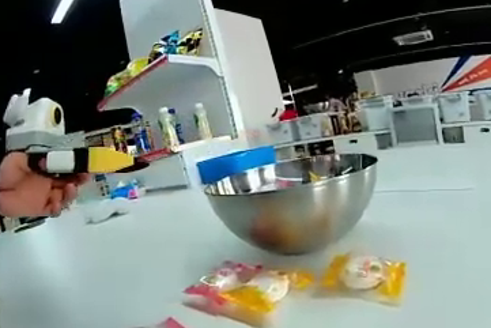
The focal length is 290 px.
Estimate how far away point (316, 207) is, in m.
0.232
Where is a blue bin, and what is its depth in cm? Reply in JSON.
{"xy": [219, 168], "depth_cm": 102.0}
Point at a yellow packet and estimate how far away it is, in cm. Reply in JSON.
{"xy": [363, 276], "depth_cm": 20.1}
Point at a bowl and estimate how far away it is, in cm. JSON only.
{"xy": [291, 206], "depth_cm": 23.4}
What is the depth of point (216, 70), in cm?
119.8
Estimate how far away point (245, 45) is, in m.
3.086
